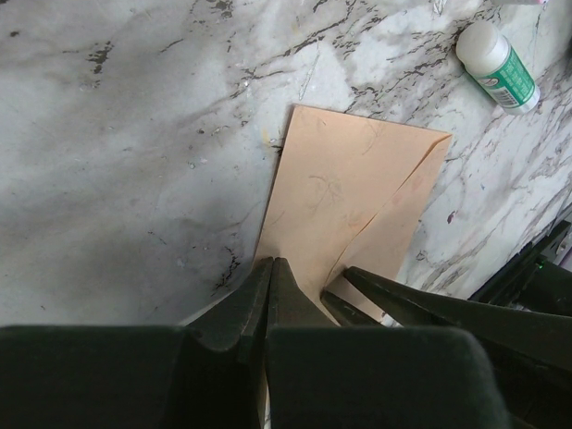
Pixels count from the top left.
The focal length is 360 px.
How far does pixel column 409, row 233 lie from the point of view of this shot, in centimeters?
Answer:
The estimated depth of pixel column 409, row 233 from the camera is 21.7 cm.
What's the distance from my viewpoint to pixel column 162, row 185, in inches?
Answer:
Pixel column 162, row 185 is at a depth of 4.3 in.
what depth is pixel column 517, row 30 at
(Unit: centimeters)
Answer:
The estimated depth of pixel column 517, row 30 from the camera is 19.3 cm.
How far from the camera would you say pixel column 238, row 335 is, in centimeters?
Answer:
Pixel column 238, row 335 appears at a camera distance of 7.3 cm.
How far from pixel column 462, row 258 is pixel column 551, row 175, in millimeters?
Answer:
Pixel column 551, row 175 and pixel column 462, row 258 sit about 145 mm from each other.
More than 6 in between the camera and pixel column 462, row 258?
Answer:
yes
